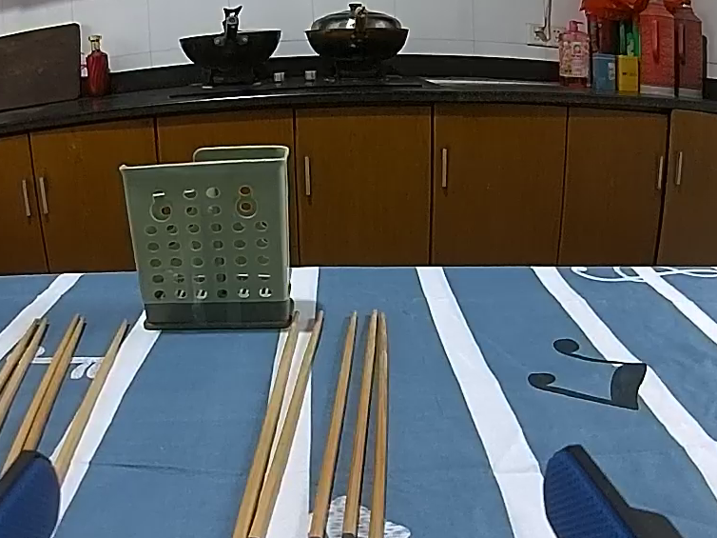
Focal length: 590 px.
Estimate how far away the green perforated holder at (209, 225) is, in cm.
49.5
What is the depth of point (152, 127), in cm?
153.6
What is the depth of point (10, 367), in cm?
43.3
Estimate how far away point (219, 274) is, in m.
0.489
